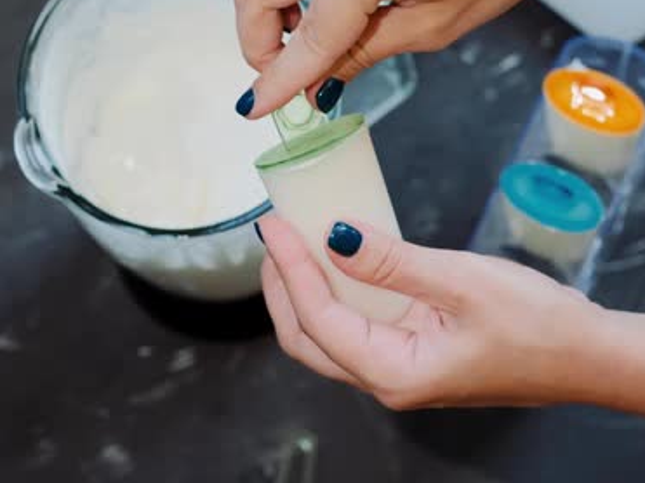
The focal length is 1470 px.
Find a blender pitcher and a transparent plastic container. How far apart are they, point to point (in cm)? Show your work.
Blender pitcher: pixel (63, 56), depth ~ 74.2 cm
Transparent plastic container: pixel (604, 185), depth ~ 82.0 cm
Gap in the image plane ~ 29.2 cm
Depth gap = 82.0 - 74.2 = 7.8 cm
Distance = sqrt(gap in the image plane**2 + depth gap**2) = sqrt(29.2**2 + 7.8**2) = 30.2 cm
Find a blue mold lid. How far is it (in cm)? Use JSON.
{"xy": [551, 197], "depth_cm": 77.1}
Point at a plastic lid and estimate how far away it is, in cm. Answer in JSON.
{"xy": [310, 143], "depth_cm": 61.9}
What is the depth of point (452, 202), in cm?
82.9
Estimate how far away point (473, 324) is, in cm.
62.2
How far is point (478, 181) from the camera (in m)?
0.835
